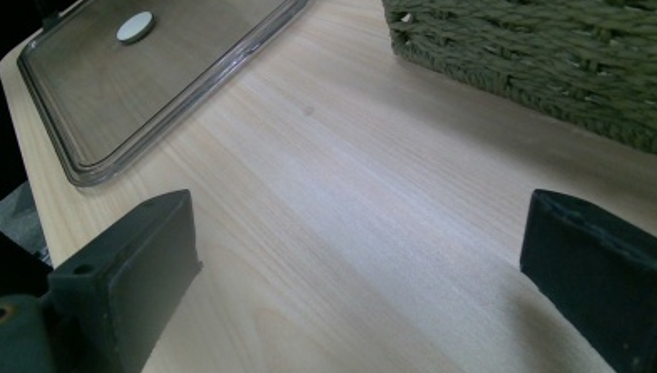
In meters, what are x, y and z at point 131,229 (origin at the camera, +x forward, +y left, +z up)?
(0.071, 0.039, -0.009)

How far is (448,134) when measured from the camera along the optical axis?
15.0cm

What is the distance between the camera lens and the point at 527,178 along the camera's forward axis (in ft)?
0.425

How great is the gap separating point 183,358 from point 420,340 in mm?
90

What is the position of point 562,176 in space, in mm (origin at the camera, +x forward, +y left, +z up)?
(126, -81, 4)

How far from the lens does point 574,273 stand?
76mm

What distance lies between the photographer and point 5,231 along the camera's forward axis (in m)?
1.327

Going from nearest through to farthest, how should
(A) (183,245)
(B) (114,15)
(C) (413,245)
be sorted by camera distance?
(A) (183,245) → (C) (413,245) → (B) (114,15)

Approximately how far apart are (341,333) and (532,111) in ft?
0.365

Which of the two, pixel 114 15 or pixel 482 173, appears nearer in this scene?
pixel 482 173

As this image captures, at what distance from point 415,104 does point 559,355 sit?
0.353 ft

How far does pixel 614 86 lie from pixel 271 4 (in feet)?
0.708

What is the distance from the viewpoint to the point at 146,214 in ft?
0.255

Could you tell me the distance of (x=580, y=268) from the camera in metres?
0.073

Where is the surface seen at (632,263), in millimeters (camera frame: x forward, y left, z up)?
(61, -51, -13)

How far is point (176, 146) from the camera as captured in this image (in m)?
0.208

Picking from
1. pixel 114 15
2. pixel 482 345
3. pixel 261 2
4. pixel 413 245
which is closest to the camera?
pixel 482 345

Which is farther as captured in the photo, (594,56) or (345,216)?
(345,216)

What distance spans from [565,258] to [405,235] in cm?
6.1

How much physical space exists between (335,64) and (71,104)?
221 millimetres

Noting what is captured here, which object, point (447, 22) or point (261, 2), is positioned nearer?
point (447, 22)

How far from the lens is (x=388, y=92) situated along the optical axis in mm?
174

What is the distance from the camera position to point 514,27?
0.123 m
